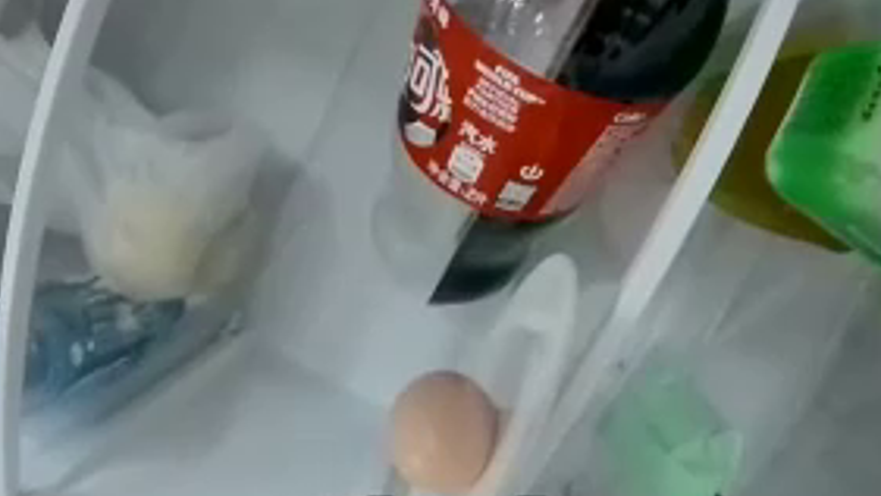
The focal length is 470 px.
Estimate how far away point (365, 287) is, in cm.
42.7
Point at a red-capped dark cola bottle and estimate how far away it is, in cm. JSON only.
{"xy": [556, 86], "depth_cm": 13.7}
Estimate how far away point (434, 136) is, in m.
0.182
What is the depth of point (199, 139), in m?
0.263
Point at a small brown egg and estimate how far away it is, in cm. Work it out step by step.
Location: (440, 428)
Endpoints: (446, 372), (446, 494)
Size in the image = 494 - 372 = 122 px
Physical size ≈ 4.3 cm
Distance from the camera = focal length * physical size / size in the image = 470 * 4.3 / 122 = 16.6 cm
